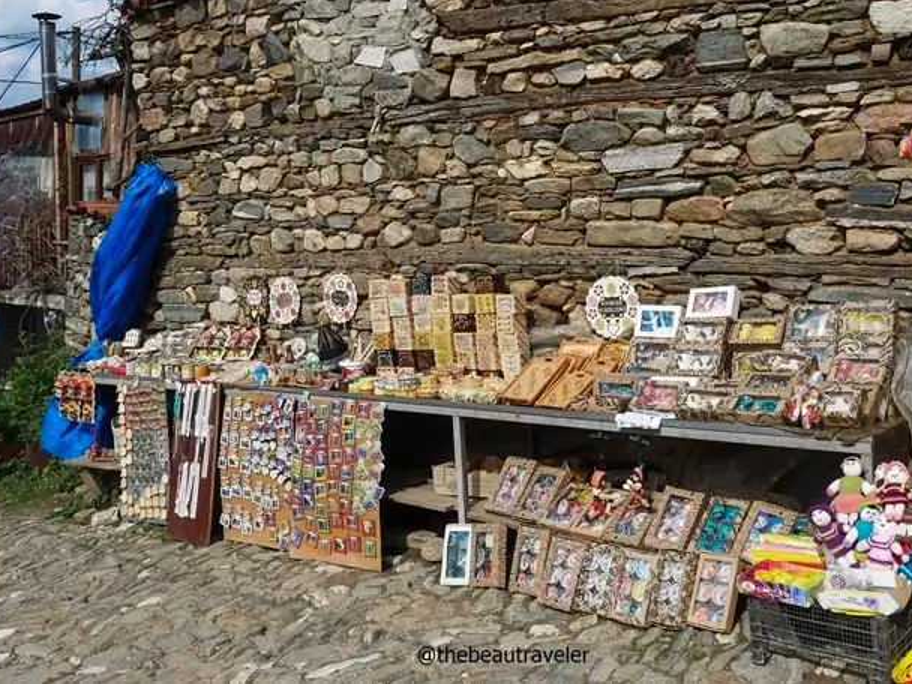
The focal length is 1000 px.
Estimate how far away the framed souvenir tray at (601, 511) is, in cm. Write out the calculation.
Endpoints: (615, 489), (587, 537)
Real size ~ 27.9 cm
Size in pixels = sqrt((615 - 587)**2 + (537 - 489)**2) = 56 px
Depth = focal length * real size / size in pixels = 1000 * 27.9 / 56 = 498.2 cm
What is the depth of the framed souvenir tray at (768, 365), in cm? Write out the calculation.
Endpoints: (731, 366), (813, 362)
Real size ~ 39.6 cm
Size in pixels = sqrt((813 - 731)**2 + (366 - 362)**2) = 82 px
Depth = focal length * real size / size in pixels = 1000 * 39.6 / 82 = 482.9 cm
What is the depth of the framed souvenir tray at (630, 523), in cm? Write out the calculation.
Endpoints: (650, 499), (628, 546)
Real size ~ 25.4 cm
Size in pixels = sqrt((650 - 628)**2 + (546 - 499)**2) = 52 px
Depth = focal length * real size / size in pixels = 1000 * 25.4 / 52 = 488.5 cm
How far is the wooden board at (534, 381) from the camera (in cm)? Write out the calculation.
Endpoints: (497, 400), (569, 357)
Real size ~ 45.4 cm
Size in pixels = sqrt((569 - 497)**2 + (400 - 357)**2) = 84 px
Depth = focal length * real size / size in pixels = 1000 * 45.4 / 84 = 540.5 cm
